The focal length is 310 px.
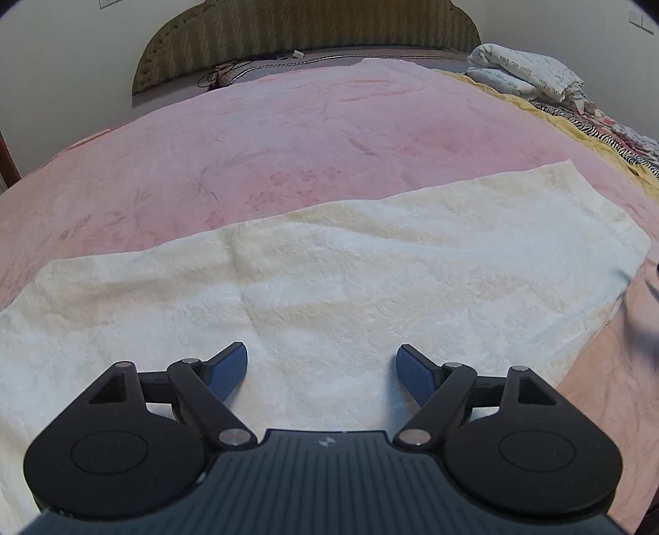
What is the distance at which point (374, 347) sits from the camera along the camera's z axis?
0.158 meters

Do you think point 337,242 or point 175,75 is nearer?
point 337,242

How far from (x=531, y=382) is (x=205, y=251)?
21.1cm

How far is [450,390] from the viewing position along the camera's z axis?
0.085 m

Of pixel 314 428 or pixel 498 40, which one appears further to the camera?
pixel 498 40

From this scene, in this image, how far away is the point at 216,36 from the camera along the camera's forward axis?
969 mm

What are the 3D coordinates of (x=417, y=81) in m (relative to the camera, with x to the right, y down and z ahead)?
(0.206, -0.441, 0.563)

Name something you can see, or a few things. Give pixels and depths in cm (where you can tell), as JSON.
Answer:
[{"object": "green padded headboard", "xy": [309, 29], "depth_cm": 111.6}, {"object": "yellow blanket", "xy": [577, 131]}, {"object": "cream-white pants", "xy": [329, 268], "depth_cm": 19.6}, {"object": "pink bedspread", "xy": [268, 139], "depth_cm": 36.1}]

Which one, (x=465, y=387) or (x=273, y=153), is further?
(x=273, y=153)

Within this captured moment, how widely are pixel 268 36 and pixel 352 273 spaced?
1439 millimetres

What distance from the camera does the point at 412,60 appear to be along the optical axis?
3.466 feet

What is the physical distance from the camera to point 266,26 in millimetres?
1025

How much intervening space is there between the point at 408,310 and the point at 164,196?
0.271 meters

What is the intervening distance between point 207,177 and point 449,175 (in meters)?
0.259

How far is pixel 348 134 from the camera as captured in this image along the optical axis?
358 millimetres

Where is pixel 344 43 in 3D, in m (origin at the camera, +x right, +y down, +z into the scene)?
(0.095, -1.209, 1.237)

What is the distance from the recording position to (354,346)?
16.0 centimetres

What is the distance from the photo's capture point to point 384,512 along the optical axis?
0.130 ft
